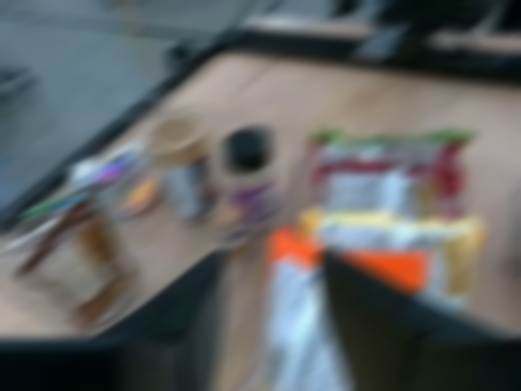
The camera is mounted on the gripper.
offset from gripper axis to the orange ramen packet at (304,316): Right 3.4 cm, then down 9.3 cm
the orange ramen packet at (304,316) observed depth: 22.6 cm
